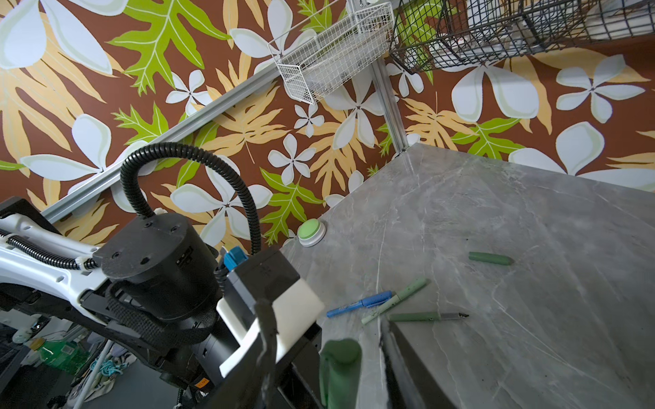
Question: Give the lateral move that would center the gripper on the pen located at (378, 299). A rough figure will do.
Answer: About 103 mm to the right.

Question: Find the distance between the pen located at (378, 299) and the camera. A rough figure will do.
Answer: Approximately 440 mm.

